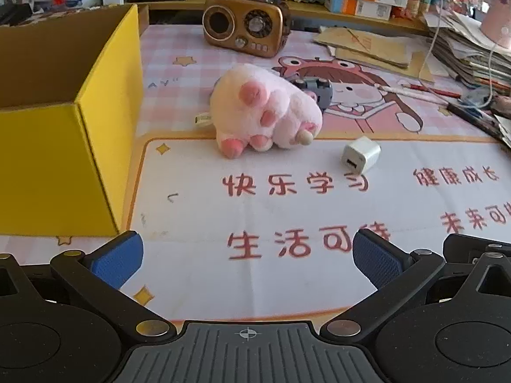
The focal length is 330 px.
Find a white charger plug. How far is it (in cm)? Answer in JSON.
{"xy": [361, 155], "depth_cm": 29.3}
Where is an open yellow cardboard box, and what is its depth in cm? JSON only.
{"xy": [17, 132], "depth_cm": 15.4}
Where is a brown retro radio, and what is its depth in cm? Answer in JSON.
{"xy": [246, 25], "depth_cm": 47.6}
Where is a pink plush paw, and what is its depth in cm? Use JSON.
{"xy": [268, 113], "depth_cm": 28.1}
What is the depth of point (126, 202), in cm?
25.7
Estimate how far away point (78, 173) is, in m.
0.183
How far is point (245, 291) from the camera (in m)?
0.208
